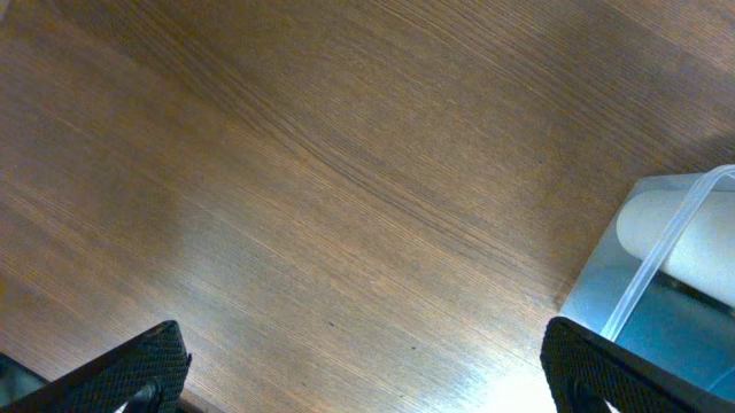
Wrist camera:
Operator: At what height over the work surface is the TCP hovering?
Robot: 0.292 m
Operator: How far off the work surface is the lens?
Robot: 0.383 m
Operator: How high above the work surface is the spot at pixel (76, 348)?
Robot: 0.000 m
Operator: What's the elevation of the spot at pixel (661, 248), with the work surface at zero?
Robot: 0.096 m
